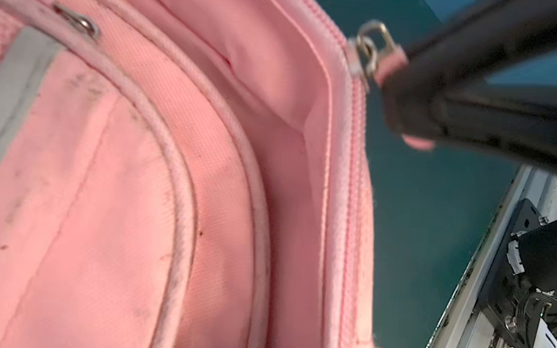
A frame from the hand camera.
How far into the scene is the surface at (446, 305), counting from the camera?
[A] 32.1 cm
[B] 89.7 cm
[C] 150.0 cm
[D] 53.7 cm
A
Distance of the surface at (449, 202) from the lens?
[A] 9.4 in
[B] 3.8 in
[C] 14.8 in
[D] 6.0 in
C
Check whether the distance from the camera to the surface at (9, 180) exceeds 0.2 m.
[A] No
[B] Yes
A
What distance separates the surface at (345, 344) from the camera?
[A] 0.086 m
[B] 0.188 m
A
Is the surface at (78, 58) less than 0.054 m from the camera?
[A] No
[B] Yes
A
